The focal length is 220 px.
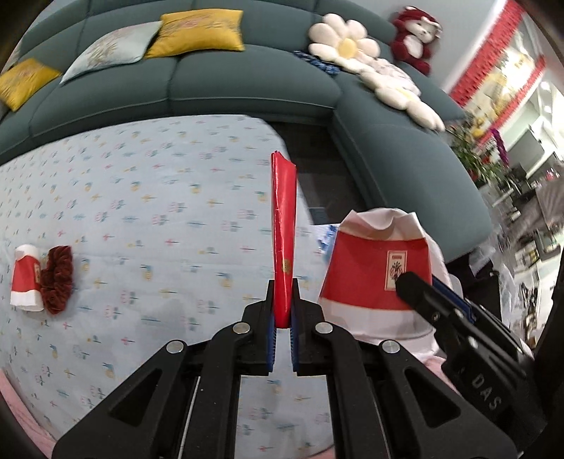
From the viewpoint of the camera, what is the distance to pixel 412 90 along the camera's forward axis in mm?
1019

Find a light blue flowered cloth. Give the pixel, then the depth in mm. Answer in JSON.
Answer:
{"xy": [148, 219], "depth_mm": 247}

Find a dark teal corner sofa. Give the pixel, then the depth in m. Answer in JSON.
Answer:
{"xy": [254, 81], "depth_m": 0.659}

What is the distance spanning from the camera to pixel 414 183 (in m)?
0.567

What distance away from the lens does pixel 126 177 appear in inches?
10.46

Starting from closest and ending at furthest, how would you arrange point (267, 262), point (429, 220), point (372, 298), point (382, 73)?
point (372, 298) → point (267, 262) → point (429, 220) → point (382, 73)

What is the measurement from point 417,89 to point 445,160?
75.9 centimetres

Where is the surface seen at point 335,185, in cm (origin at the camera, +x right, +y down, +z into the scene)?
(25.4, -21.6, 102.9)

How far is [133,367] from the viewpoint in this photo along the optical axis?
0.159 m

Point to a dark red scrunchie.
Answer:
(56, 281)

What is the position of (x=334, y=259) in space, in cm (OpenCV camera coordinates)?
(3.5, 2.1, 14.6)

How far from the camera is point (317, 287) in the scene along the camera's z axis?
0.878 feet

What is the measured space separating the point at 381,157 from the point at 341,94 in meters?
0.394

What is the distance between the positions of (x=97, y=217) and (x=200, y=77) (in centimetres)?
63.5

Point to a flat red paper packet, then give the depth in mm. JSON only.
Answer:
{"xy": [284, 226], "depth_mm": 108}

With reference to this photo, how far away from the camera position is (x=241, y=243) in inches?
10.64

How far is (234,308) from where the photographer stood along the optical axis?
0.229m

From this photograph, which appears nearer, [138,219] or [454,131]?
[138,219]

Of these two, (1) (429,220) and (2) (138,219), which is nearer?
(2) (138,219)

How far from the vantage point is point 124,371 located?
0.496 ft

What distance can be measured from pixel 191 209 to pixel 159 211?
0.046 m
